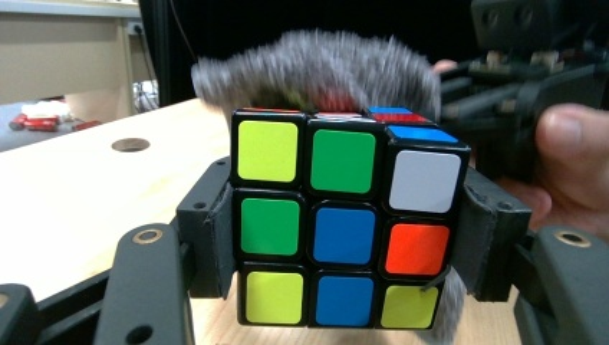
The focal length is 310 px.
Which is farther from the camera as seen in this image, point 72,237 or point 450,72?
point 72,237

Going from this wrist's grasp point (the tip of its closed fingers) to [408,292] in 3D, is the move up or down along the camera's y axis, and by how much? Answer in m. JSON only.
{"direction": "down", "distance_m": 0.032}

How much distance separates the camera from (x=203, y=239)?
72 millimetres

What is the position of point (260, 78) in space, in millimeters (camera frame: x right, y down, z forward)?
(-17, -36, 119)

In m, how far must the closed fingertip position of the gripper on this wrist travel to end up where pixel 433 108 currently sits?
0.060

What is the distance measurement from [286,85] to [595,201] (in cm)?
15.0

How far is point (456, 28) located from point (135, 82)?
1648 millimetres

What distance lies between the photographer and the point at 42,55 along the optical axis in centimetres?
134.1

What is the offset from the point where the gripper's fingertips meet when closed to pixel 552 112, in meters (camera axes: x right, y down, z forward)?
(0.092, -0.027, 0.016)

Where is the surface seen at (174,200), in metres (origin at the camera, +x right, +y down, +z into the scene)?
(-0.140, 0.030, 0.335)

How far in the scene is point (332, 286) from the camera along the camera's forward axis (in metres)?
0.087

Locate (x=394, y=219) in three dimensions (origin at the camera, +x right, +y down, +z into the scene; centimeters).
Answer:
(2.4, 1.2, 8.2)

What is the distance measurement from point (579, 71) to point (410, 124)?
10.6 cm

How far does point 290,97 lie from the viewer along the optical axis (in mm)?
122

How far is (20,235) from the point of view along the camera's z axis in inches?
10.32

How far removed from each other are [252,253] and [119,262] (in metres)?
0.034

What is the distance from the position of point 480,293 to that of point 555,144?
3.51 inches

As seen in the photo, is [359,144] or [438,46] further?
[438,46]

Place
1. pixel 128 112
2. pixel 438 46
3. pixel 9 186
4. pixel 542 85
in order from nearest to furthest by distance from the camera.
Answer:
pixel 542 85, pixel 9 186, pixel 438 46, pixel 128 112

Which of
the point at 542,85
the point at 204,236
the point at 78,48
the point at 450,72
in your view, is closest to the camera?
the point at 204,236

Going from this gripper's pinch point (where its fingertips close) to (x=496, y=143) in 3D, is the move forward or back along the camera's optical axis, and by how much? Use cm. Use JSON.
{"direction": "forward", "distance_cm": 3.3}

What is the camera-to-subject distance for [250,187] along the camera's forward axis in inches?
3.33

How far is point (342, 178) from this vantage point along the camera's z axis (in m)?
0.082

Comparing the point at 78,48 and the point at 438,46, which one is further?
the point at 78,48

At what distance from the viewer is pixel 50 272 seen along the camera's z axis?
235 millimetres

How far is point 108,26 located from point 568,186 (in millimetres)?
1917

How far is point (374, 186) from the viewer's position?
0.267 feet
